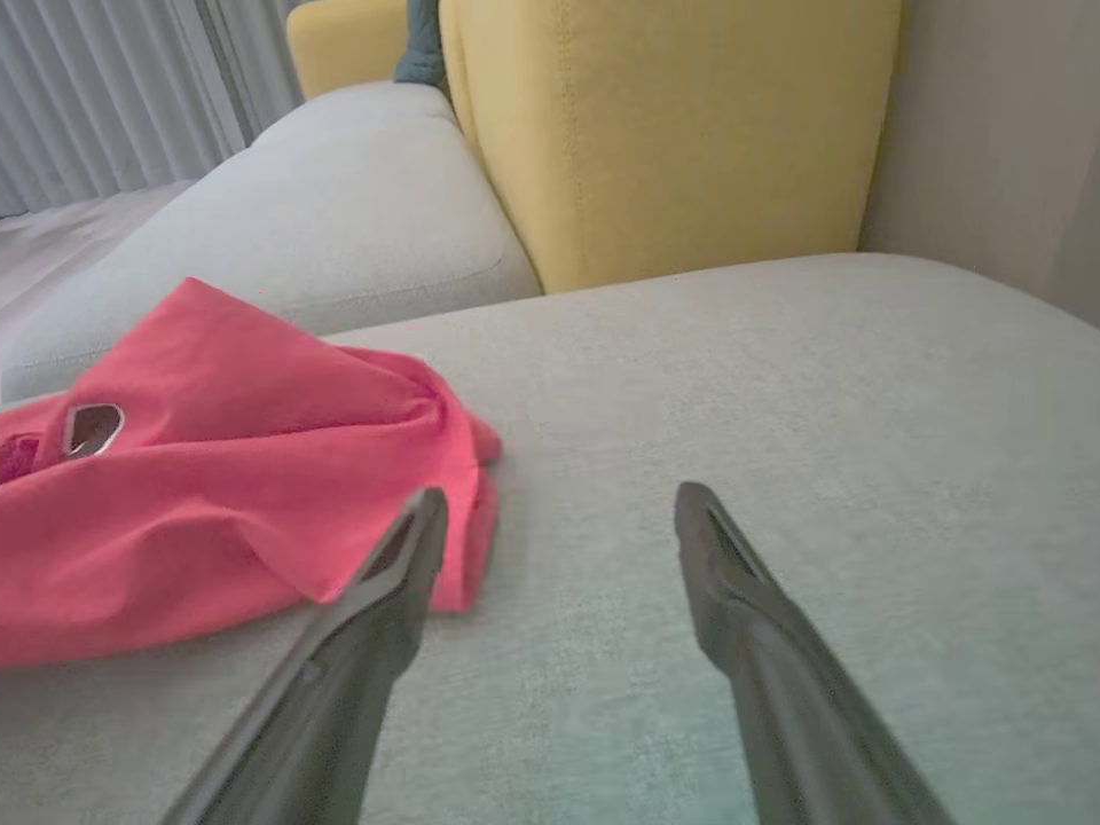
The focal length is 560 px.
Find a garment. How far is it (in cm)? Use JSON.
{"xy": [164, 539], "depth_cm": 16.9}
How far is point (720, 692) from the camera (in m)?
0.161
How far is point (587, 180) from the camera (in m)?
0.479
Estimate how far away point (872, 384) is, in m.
0.267
